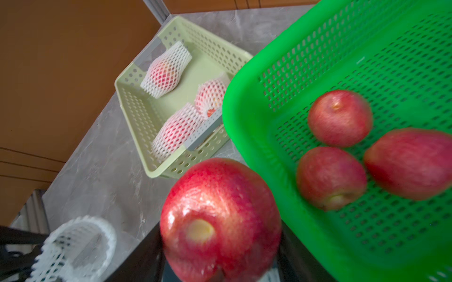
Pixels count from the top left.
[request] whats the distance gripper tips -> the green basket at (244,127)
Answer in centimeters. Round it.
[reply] The fingertips are 11 centimeters from the green basket at (244,127).
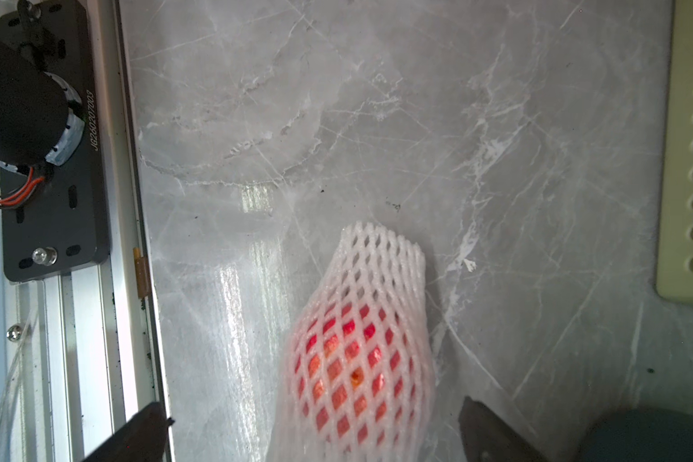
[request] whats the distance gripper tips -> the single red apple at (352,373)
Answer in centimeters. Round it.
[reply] The fingertips are 4 centimeters from the single red apple at (352,373).
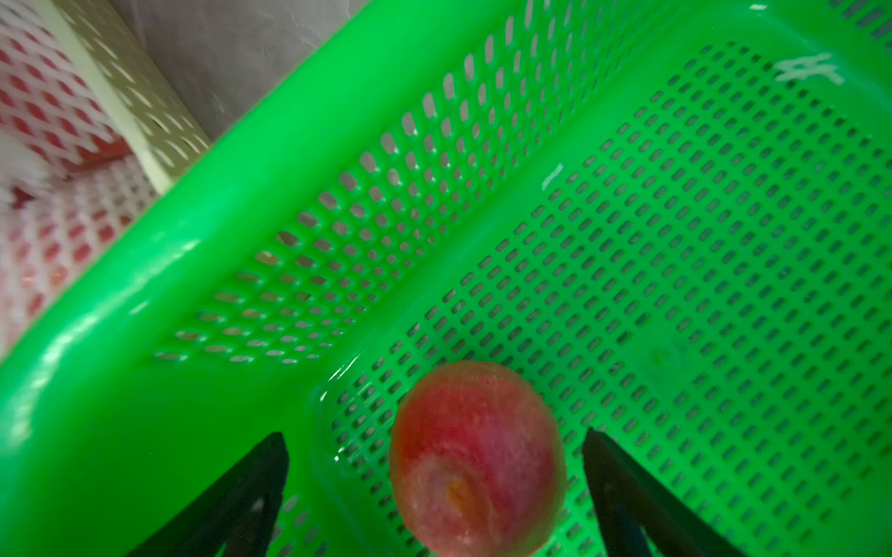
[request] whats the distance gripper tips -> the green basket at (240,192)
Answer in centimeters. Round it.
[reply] The fingertips are 9 centimeters from the green basket at (240,192).
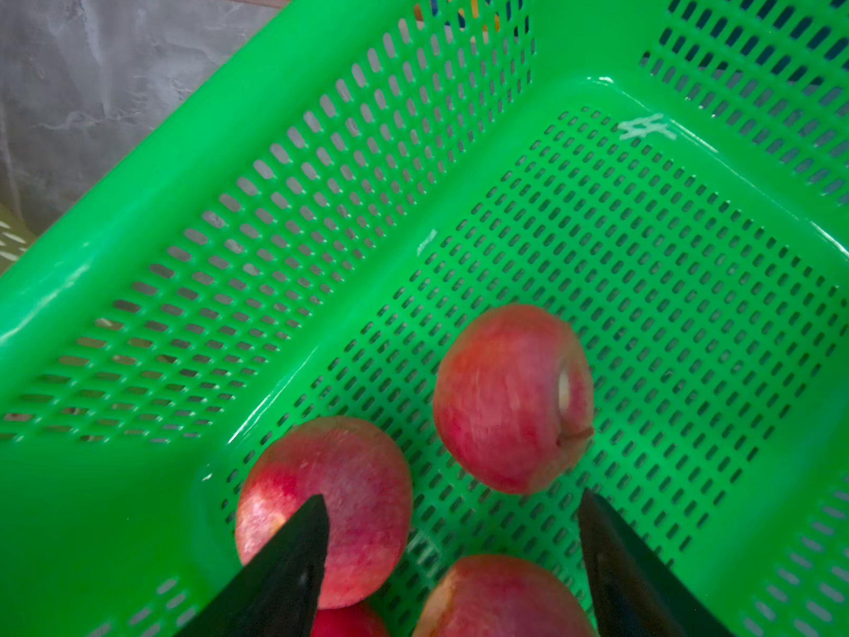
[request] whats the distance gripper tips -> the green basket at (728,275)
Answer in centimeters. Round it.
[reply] The fingertips are 17 centimeters from the green basket at (728,275).
